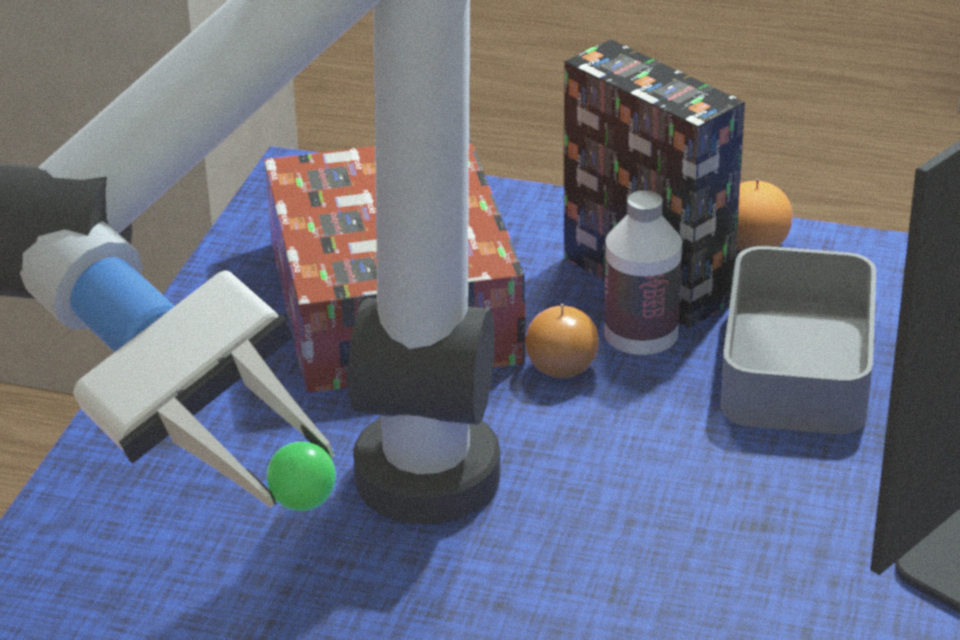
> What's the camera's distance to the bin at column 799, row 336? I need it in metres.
1.93 meters
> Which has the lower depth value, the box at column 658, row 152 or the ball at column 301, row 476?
The ball
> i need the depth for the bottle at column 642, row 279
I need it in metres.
1.87 meters
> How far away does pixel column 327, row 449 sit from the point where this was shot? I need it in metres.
1.34 meters
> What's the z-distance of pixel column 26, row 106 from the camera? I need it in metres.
3.13 meters
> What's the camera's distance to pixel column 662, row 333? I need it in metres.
1.91 meters
